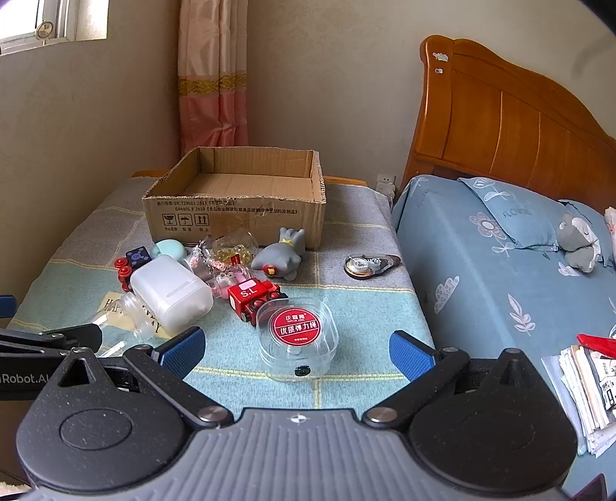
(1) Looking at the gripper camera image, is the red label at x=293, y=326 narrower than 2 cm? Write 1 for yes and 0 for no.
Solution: 0
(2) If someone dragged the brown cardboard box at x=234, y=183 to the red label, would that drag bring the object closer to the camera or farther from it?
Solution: Closer
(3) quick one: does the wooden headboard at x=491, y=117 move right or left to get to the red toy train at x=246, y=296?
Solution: Left
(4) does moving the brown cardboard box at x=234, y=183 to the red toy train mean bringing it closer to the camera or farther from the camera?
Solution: Closer
